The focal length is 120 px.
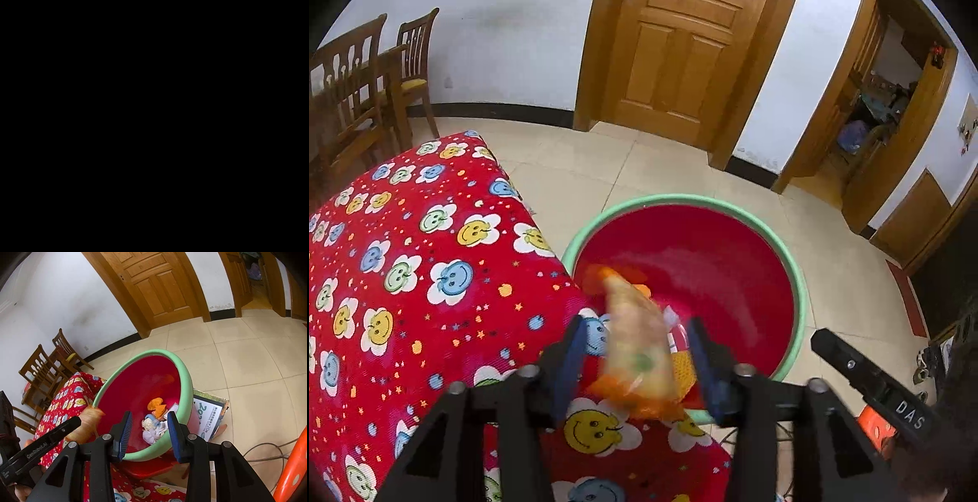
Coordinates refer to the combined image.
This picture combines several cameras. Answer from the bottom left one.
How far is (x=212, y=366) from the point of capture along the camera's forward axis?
0.812m

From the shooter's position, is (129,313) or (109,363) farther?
(109,363)

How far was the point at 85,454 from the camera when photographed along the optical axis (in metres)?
0.061

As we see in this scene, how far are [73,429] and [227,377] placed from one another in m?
0.857

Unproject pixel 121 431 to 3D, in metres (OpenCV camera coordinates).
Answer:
(-0.023, 0.036, 0.084)

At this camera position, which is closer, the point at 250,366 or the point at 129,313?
the point at 250,366

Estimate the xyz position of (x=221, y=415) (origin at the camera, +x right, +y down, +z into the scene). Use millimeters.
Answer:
(239, 108, 340)

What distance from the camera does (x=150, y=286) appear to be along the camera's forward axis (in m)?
1.133

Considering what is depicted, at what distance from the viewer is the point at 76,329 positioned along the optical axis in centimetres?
158.9

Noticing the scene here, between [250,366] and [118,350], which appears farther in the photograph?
[118,350]

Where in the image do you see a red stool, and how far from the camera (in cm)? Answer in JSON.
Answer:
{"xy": [146, 467], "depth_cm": 20.5}

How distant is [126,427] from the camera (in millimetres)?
91

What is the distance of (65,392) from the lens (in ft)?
1.223

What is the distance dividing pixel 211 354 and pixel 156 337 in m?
0.839

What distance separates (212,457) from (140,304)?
5.732 feet

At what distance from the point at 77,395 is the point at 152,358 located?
0.232m

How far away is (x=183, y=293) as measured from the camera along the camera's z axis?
113.7cm

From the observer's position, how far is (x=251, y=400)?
0.519m
